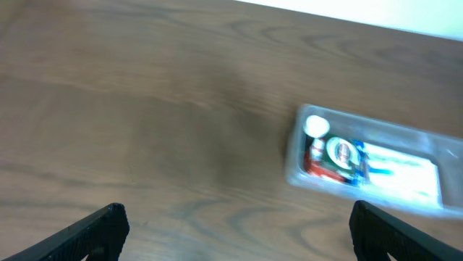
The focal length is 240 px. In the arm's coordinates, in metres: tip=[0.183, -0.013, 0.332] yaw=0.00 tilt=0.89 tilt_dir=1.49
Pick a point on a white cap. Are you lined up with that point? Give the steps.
White cap: pixel (317, 124)
Going straight down, the gripper lands at: (212, 232)
Offset right in the image ≈ 0.171 m
Offset up in the image ≈ 0.170 m
Image right, in the arm's axes = (cos(yaw), sin(yaw)) = (cos(0.00), sin(0.00)) = (1.000, 0.000)
Image up, in the arm's axes = (-sin(yaw), cos(yaw)) = (0.000, 1.000)
Move = offset right × image right + offset up × image up = 0.171 × (1.000, 0.000) + 0.170 × (0.000, 1.000) = (0.171, 0.170) m
Target = tip + move = (0.183, -0.013) + (0.171, 0.170) = (0.354, 0.157) m
Length of the move = √(0.171² + 0.170²) = 0.241 m
Lined up (within 0.02 m)? 0.241 ≥ 0.02, so no
